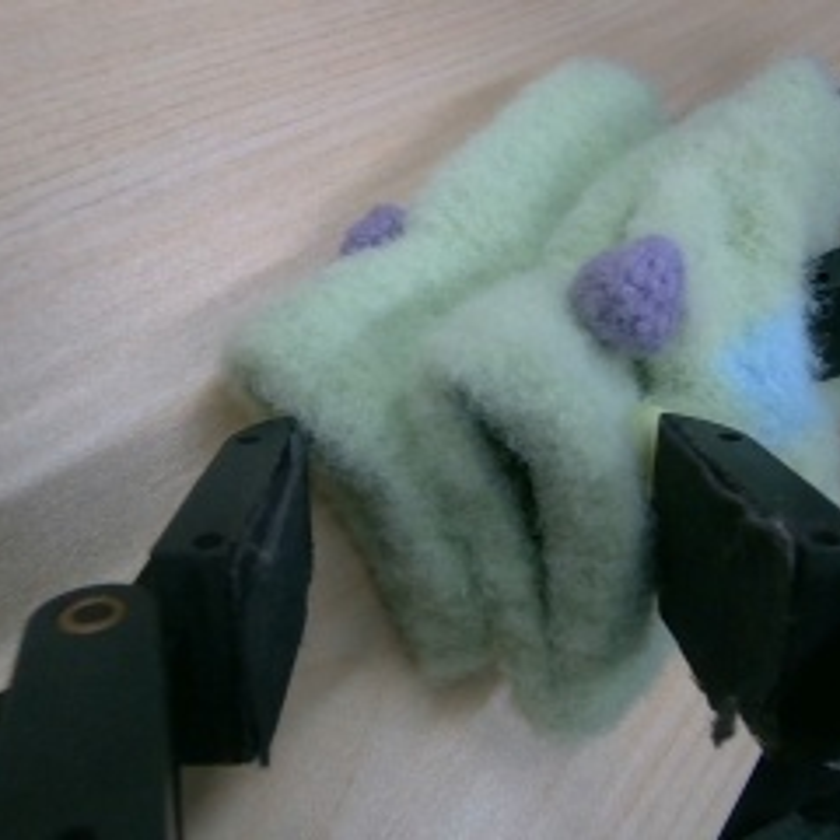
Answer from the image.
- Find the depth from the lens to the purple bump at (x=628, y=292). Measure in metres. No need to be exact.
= 0.10
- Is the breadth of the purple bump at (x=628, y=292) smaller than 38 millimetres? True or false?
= True.
